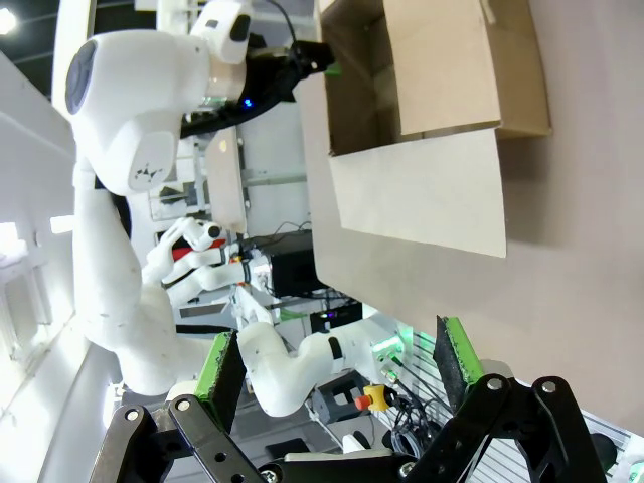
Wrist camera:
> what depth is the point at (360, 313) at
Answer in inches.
Around 87.0 in.
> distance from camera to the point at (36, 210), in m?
Around 2.878 m.
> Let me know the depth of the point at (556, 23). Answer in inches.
Around 11.1 in.
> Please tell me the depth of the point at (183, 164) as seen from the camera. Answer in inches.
Around 214.7 in.
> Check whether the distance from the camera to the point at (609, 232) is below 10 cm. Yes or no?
No.
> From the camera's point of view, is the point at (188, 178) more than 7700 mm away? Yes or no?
No.
